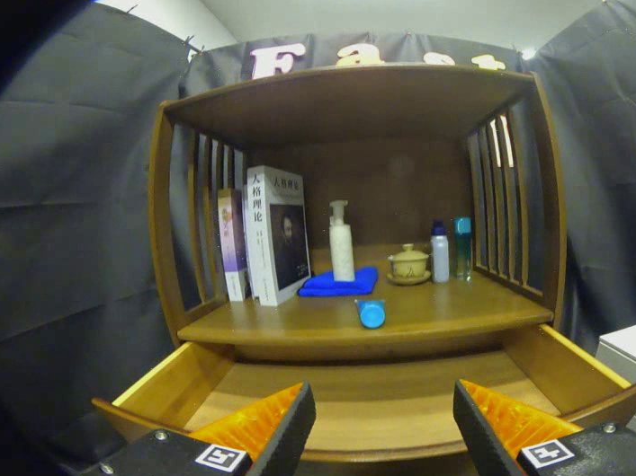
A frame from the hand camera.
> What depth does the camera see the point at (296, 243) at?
58.5cm
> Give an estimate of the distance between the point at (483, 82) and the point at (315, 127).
33.0cm
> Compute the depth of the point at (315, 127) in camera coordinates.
54.9cm
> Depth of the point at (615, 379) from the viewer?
12.6cm
